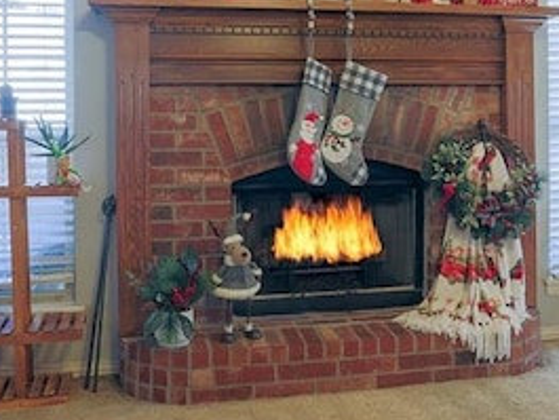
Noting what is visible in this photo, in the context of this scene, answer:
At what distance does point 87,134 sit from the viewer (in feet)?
11.1

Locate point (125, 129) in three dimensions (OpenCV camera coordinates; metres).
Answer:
(-0.62, -0.33, 3.19)

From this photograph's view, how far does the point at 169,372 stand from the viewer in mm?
3090

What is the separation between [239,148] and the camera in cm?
329

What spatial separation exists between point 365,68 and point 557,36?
1.12 m

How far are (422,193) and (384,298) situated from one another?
505 millimetres

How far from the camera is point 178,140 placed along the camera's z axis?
10.7 feet

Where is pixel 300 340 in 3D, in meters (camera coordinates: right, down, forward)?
(0.09, 0.52, 3.19)

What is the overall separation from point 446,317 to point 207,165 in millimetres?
1195

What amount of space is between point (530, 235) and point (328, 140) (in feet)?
3.54

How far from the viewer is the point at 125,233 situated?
323cm

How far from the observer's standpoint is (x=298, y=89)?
3307 mm

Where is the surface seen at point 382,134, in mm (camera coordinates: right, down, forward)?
(460, -339, 3378)

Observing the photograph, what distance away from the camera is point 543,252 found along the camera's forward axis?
148 inches

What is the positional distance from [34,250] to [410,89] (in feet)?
5.79

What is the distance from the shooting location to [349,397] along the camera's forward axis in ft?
10.2

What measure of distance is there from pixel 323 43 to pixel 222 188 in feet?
2.48

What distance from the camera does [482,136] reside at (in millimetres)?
3377
